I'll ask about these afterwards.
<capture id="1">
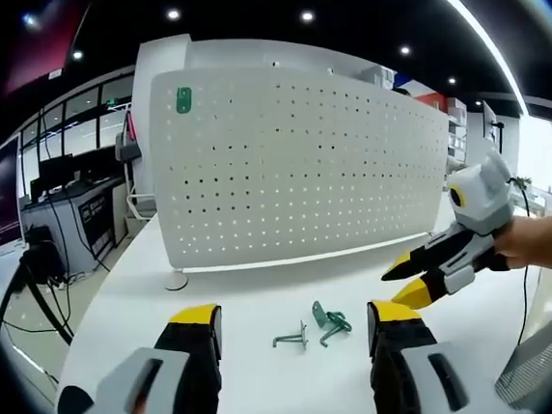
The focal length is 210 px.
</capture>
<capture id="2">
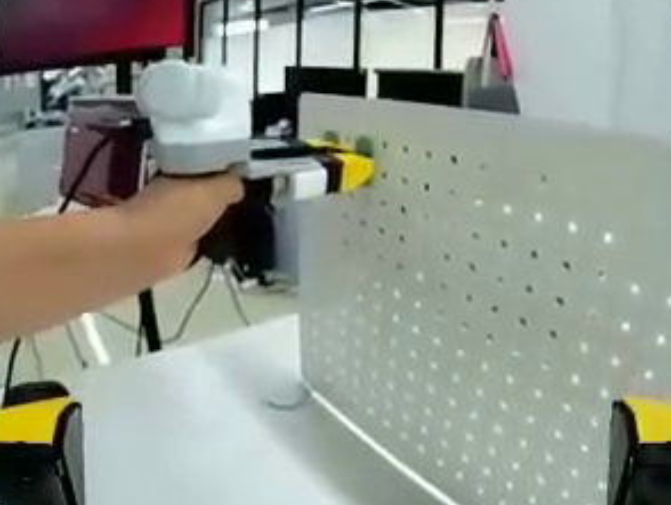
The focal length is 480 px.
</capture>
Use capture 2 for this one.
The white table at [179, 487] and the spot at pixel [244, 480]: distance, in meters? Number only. 0.07
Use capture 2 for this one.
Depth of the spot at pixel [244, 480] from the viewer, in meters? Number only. 0.46
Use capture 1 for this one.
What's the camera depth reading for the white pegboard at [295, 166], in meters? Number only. 0.35
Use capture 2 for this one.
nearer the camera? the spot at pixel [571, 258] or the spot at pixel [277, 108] spot at pixel [571, 258]
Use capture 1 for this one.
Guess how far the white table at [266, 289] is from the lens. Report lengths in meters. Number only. 0.33
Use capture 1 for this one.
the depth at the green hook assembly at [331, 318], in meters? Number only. 0.24
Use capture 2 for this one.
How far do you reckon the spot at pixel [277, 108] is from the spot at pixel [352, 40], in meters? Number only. 2.06
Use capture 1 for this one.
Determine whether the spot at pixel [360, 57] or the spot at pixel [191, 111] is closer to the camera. spot at pixel [191, 111]
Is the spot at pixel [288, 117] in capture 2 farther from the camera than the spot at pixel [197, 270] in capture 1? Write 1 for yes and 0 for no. 1
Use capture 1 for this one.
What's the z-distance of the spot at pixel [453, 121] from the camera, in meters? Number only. 2.58
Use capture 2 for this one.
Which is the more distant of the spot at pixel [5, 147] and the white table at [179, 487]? spot at pixel [5, 147]
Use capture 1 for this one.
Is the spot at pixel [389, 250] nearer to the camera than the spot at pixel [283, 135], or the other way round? spot at pixel [283, 135]
